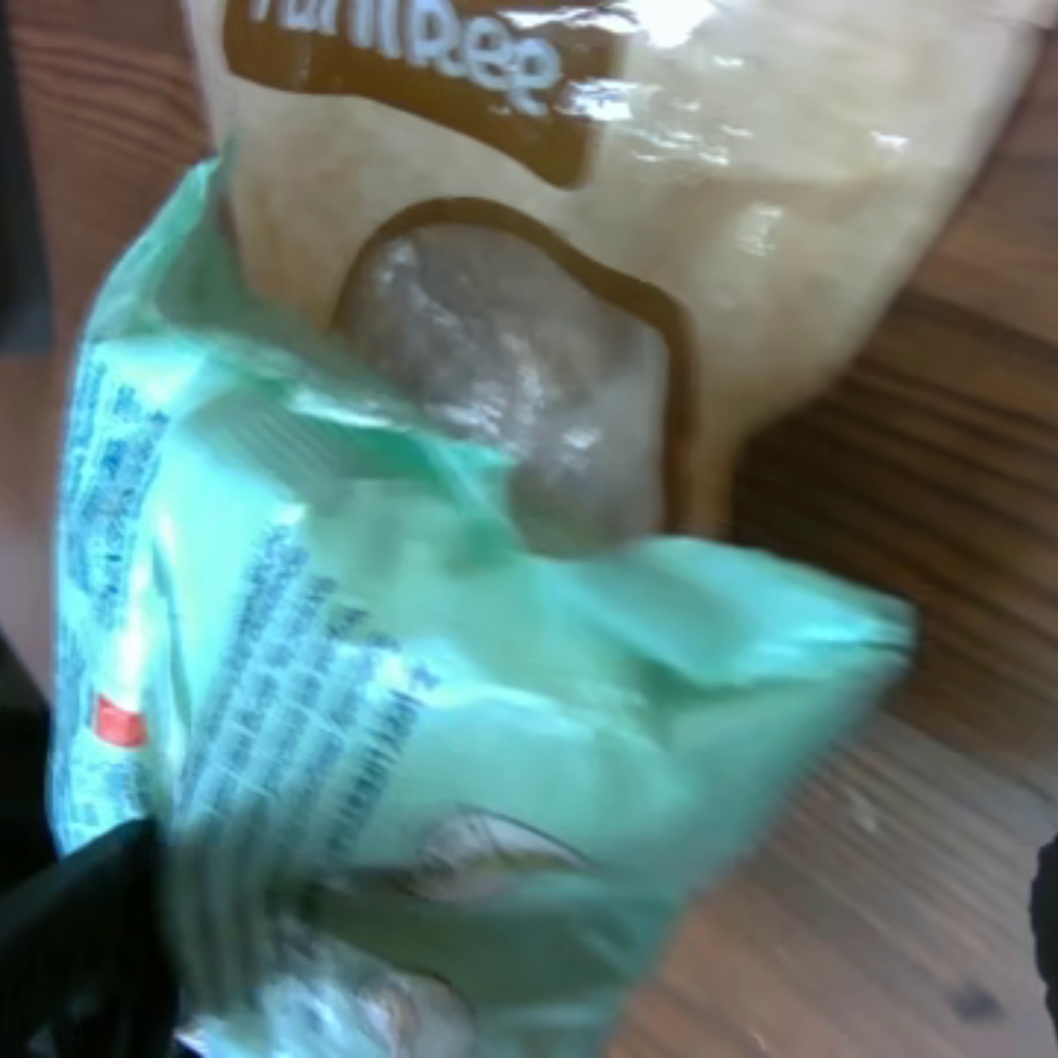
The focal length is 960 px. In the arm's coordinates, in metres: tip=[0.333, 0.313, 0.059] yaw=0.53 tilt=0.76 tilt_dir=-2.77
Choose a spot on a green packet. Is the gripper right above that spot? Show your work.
Green packet: at (454, 739)
Going straight down, the gripper lands at: (630, 874)
Error right in the picture ≈ 0.001 m
Error up in the picture ≈ 0.024 m
Picture right, in the arm's axes = (cos(yaw), sin(yaw)) = (cos(0.53), sin(0.53)) = (0.863, 0.506)
Picture up, in the arm's axes = (-sin(yaw), cos(yaw)) = (-0.506, 0.863)
Move = error right * picture right + error up * picture up = 0.001 * (0.863, 0.506) + 0.024 * (-0.506, 0.863) = (-0.011, 0.021) m
New position = tip + move = (0.333, 0.313) + (-0.011, 0.021) = (0.322, 0.334) m
Length of the move = sqrt((-0.011)^2 + 0.021^2) = 0.024 m
Lined up (within 0.02 m)? 0.024 >= 0.02, so no
